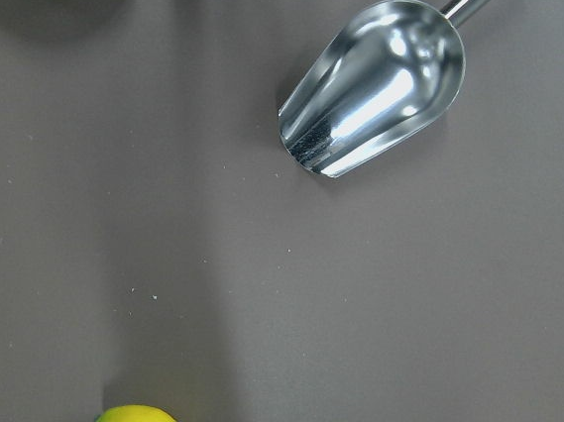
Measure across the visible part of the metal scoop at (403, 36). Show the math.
Physical span ≈ 8.9 cm
Edge pixels: (371, 6), (459, 87)
Span in the image = √((459 - 371)² + (87 - 6)²) = 120 px
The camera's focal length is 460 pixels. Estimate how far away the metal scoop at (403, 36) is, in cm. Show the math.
Depth = focal length · physical span / span in the image = 460 · 8.9 / 120 = 34.1 cm
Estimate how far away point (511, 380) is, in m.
0.38
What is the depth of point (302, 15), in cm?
37.8
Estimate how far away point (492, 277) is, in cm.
37.6
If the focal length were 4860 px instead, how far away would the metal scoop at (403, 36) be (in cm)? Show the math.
Depth = focal length · physical span / span in the image = 4860 · 8.9 / 120 = 360.4 cm
